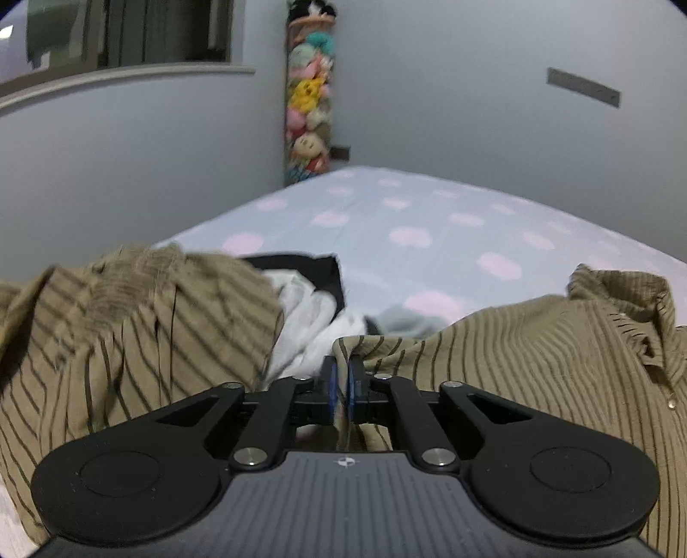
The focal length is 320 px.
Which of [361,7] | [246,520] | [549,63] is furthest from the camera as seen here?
[361,7]

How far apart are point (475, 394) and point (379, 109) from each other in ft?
5.73

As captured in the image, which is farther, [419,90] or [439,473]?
[419,90]

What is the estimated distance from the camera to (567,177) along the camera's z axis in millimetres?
1204

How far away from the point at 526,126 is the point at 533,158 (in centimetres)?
16.5

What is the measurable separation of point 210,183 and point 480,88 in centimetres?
140.2

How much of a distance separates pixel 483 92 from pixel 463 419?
1648mm

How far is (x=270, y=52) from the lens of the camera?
144.1 cm

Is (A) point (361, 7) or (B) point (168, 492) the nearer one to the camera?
(B) point (168, 492)

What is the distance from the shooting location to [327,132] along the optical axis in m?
1.71

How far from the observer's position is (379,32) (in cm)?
133.9

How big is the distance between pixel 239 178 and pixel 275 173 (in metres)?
0.32

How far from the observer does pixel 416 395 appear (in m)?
0.09

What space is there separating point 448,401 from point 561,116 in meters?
1.65

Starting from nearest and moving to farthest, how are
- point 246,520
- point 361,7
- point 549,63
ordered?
point 246,520
point 549,63
point 361,7

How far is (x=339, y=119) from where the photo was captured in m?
1.68

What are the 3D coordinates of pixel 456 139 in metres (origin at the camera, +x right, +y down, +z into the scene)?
(0.563, -0.689, 1.427)

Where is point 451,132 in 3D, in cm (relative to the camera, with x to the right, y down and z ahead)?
(54.2, -72.7, 142.1)

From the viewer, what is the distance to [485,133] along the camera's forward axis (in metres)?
1.34

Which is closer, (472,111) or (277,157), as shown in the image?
(472,111)

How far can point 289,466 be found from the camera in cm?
5.4

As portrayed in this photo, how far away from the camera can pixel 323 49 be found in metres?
1.42

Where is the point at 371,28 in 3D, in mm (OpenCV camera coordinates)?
(142, -1368, 1347)
